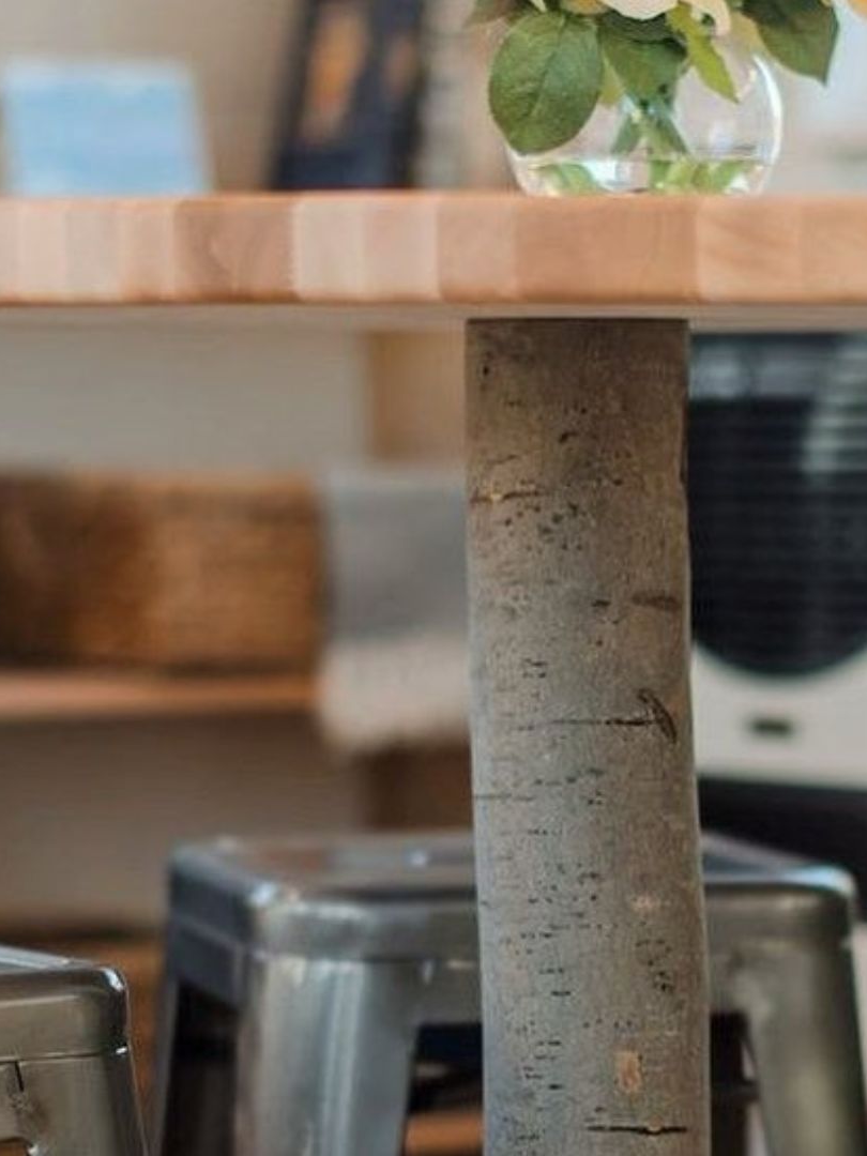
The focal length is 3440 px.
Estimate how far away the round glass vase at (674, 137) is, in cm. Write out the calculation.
Edge pixels: (507, 147), (783, 143)
Real span: about 11.9 cm
Span in the image = sqrt((783 - 507)^2 + (147 - 143)^2) = 276 px
Depth = focal length * real span / span in the image = 3440 * 11.9 / 276 = 148.3 cm
